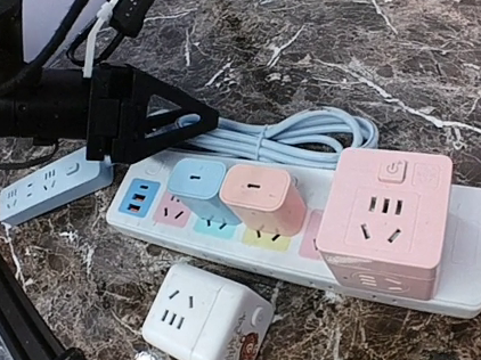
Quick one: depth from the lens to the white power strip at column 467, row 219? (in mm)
Somewhere near 208 mm.
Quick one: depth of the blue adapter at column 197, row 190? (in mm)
Somewhere near 239 mm.
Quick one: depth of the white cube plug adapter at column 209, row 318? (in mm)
Somewhere near 211 mm.
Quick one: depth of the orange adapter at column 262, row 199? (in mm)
Somewhere near 220 mm.
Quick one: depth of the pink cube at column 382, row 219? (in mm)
Somewhere near 172 mm.
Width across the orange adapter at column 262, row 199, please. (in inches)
About 2.1 in, judging by the image.
